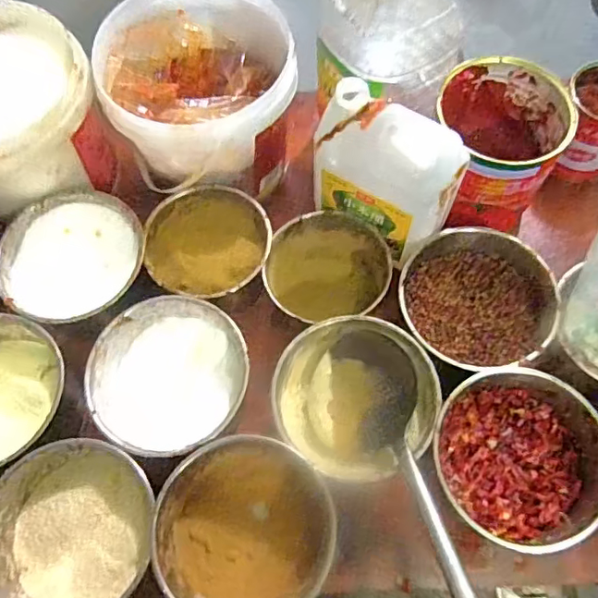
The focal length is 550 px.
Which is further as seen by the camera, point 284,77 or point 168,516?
point 284,77

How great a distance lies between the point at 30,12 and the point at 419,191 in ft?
1.650

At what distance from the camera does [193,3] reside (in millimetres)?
679

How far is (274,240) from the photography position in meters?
0.669

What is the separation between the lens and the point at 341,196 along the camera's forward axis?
2.172 ft

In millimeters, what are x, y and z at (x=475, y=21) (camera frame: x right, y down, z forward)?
(770, -1204, 2409)

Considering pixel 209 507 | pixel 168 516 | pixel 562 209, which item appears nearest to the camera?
pixel 168 516

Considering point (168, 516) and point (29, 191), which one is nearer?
point (168, 516)

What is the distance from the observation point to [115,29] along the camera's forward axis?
62.6 centimetres

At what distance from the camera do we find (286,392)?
63.7 centimetres

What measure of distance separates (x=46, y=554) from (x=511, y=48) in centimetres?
254.6

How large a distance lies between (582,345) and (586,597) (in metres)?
0.953

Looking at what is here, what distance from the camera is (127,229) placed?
0.698m

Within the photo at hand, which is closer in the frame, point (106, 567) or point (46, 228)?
point (106, 567)

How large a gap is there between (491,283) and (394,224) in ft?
0.482

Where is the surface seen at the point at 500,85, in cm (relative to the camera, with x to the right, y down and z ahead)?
(25.5, -26.9, 69.9)

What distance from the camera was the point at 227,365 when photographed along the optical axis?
2.081ft

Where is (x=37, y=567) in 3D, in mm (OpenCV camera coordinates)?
(-269, 276, 565)

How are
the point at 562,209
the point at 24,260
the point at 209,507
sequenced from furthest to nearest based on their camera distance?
1. the point at 562,209
2. the point at 24,260
3. the point at 209,507

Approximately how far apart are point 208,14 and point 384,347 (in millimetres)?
467

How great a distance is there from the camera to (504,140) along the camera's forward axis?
29.18 inches

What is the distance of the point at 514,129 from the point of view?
73.3 cm

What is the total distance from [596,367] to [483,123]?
1.118 ft
